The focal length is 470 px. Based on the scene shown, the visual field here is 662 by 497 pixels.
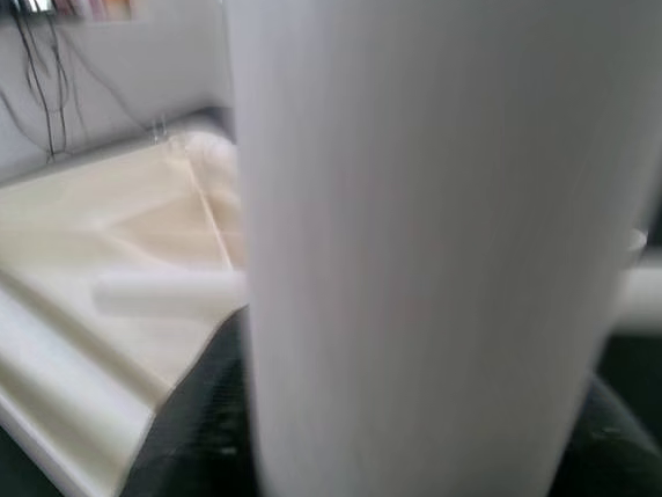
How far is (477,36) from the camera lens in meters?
0.039

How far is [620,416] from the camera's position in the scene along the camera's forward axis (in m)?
0.063

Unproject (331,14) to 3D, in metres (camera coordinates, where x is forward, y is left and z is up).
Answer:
(0.042, 0.000, 0.021)

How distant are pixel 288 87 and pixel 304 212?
0.043 ft

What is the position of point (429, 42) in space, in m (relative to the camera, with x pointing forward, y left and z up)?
(0.040, -0.008, 0.018)

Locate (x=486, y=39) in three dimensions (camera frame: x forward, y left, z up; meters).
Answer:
(0.039, -0.013, 0.017)

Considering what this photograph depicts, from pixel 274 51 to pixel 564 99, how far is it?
1.10 inches

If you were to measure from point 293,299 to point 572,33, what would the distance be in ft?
0.126

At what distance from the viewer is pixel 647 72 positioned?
0.044m

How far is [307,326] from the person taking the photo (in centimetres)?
5.5

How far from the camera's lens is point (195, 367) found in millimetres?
66

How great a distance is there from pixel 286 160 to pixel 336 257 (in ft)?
0.039

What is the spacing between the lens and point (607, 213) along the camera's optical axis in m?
0.049

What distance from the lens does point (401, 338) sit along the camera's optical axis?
5.1 cm

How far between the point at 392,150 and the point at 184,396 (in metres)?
0.042

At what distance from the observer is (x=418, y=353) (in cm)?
5.2

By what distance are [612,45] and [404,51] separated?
18 mm

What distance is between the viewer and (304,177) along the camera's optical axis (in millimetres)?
50
